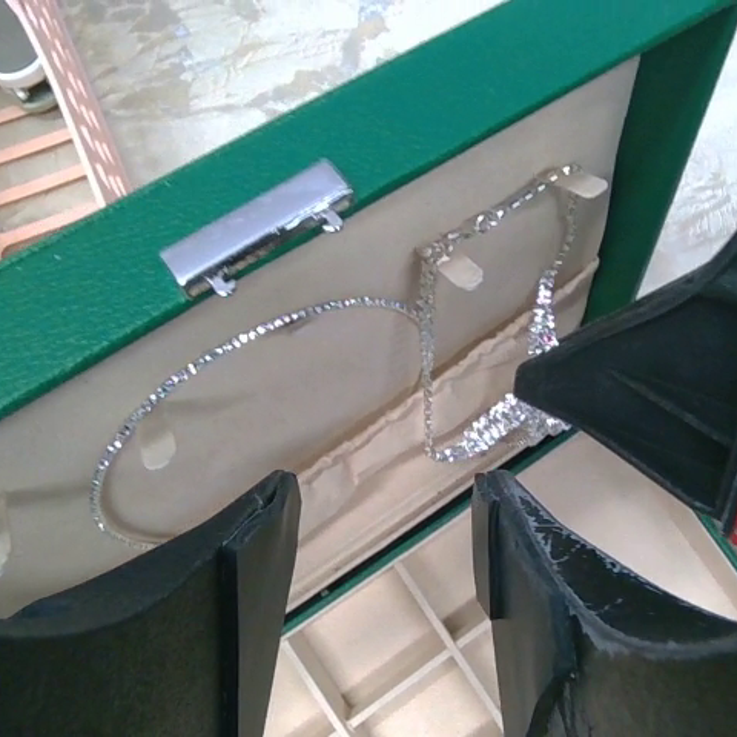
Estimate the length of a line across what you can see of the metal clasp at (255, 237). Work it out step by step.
Real size ≈ 3.1 cm
Edges: (176, 283), (347, 186)
Size in the image = √((347 − 176)² + (283 − 186)²) = 197 px
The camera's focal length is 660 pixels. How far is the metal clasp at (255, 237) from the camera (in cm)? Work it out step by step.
Depth = focal length × real size ÷ size in the image = 660 × 3.1 ÷ 197 = 10.4 cm
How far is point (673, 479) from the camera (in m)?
0.19
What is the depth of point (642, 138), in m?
0.18
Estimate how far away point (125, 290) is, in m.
0.11
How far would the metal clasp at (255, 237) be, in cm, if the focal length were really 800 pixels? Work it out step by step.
Depth = focal length × real size ÷ size in the image = 800 × 3.1 ÷ 197 = 12.6 cm
